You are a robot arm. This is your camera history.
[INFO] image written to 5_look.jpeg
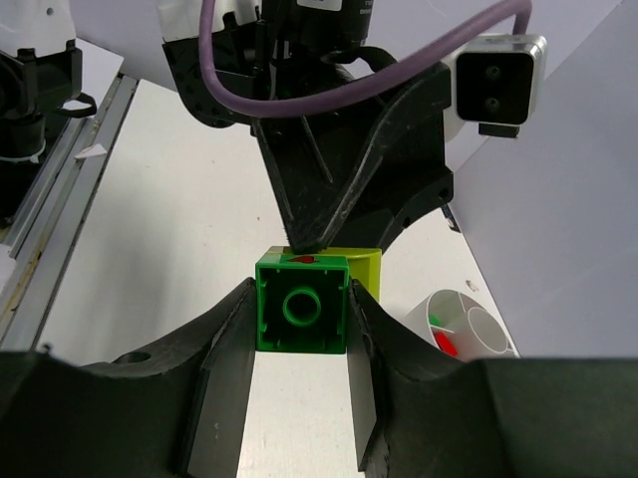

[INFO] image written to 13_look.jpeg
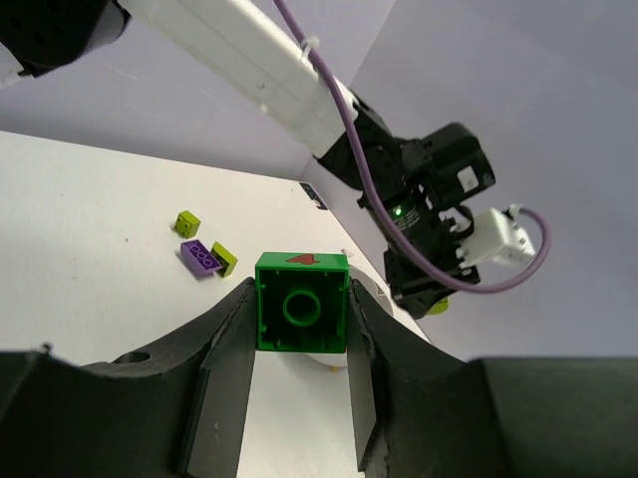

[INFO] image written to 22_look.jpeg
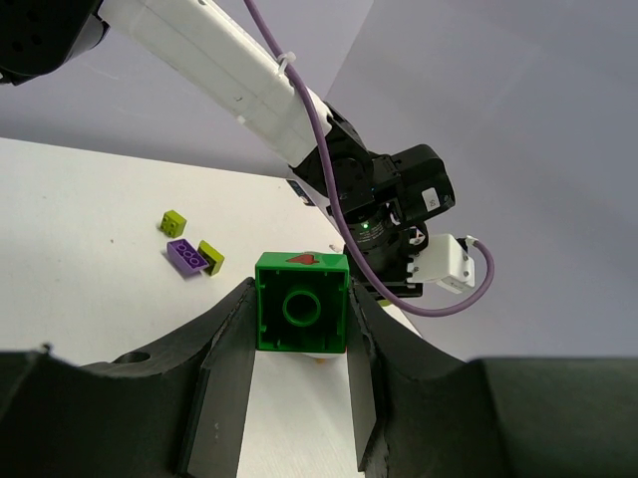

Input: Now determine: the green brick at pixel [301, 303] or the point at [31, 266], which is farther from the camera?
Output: The point at [31, 266]
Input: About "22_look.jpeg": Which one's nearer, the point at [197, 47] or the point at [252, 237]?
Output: The point at [197, 47]
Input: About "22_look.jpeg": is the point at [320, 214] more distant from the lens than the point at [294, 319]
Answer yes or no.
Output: Yes
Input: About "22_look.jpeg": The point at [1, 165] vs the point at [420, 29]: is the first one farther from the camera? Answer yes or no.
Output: No
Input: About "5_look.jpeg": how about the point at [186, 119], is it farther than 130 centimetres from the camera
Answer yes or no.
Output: No
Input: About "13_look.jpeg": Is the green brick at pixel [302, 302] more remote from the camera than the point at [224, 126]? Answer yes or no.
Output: No
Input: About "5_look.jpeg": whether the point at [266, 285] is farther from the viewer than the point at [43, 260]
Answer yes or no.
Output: No
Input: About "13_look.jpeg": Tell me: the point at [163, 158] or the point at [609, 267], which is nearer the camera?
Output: The point at [609, 267]
